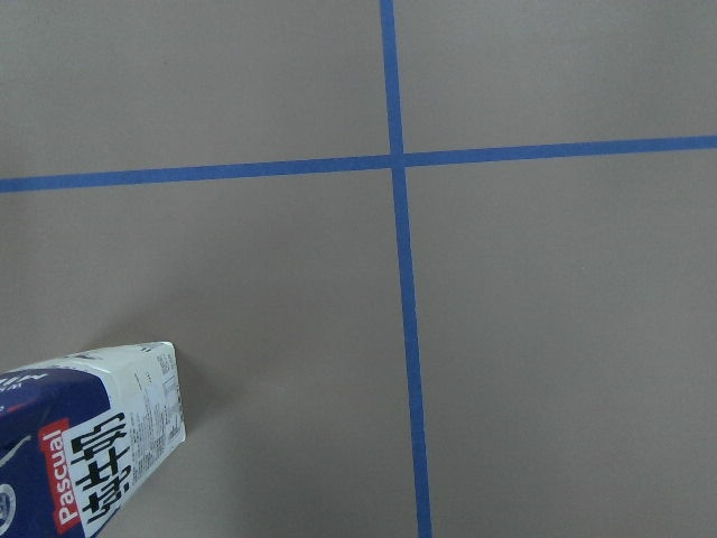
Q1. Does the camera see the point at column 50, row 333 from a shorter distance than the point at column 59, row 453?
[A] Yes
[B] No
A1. [B] No

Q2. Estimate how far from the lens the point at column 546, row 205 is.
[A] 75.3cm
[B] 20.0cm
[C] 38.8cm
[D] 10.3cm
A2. [C] 38.8cm

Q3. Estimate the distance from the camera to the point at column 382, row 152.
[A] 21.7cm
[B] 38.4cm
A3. [B] 38.4cm

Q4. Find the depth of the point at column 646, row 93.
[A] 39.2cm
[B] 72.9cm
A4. [A] 39.2cm

